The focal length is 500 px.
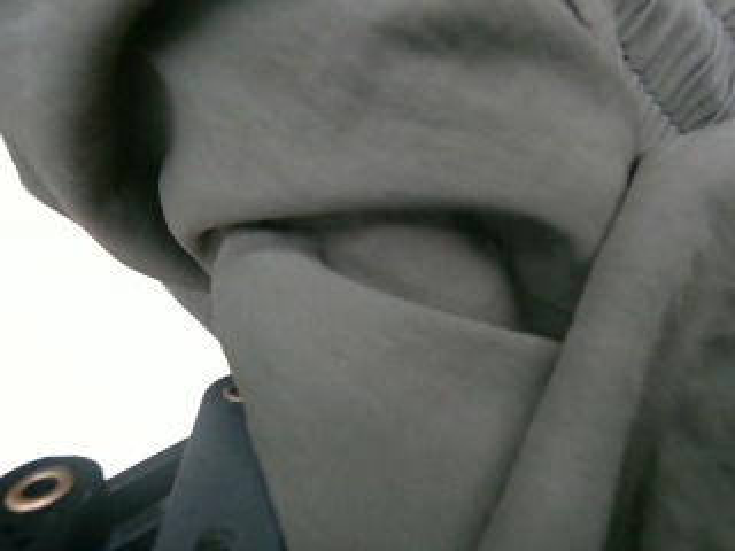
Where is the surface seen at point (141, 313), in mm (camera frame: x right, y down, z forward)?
(-137, 23, 302)

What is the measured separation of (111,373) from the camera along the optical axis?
287 millimetres

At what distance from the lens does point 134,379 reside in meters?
0.285

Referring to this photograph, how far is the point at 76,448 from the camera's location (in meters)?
0.271

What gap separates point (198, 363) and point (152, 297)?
0.054 metres

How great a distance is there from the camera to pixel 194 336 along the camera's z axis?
0.296m

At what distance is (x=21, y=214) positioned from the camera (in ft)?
1.099

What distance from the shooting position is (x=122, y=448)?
10.61 inches

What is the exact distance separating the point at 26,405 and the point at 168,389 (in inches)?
3.13

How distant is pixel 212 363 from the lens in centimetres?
28.9

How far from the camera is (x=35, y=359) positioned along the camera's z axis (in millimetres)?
291

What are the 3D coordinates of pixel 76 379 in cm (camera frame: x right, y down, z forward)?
(-16.6, 6.0, 28.6)

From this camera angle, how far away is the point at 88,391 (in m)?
0.283

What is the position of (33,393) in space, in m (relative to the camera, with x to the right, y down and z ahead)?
(-0.189, 0.067, 0.283)
